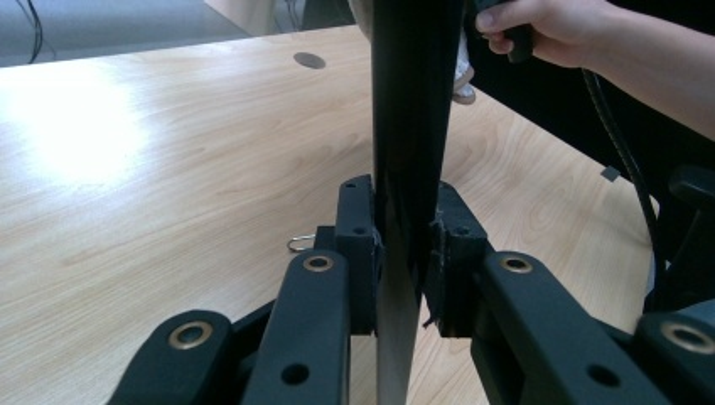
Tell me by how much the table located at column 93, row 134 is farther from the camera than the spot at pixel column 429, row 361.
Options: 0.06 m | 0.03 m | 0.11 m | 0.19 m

0.06 m

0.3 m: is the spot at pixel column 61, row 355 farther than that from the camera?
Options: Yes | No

No

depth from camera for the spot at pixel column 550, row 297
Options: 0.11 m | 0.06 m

0.06 m

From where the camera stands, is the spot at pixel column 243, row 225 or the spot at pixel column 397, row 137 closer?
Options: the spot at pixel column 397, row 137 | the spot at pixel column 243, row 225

the spot at pixel column 397, row 137

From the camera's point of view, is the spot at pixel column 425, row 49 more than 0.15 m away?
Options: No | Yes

No

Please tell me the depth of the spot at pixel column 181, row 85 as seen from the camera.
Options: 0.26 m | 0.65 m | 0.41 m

0.41 m

